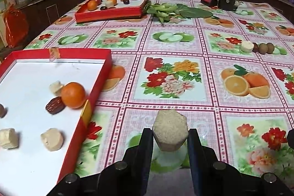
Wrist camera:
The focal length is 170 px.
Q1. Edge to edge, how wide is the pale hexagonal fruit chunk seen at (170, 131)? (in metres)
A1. Roughly 0.025 metres.

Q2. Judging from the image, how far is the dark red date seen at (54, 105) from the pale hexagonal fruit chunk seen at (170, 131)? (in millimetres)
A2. Roughly 166 millimetres.

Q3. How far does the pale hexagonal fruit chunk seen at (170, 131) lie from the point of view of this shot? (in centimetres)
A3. Roughly 11.3 centimetres.

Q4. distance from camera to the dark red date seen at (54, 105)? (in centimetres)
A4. Roughly 18.4 centimetres.

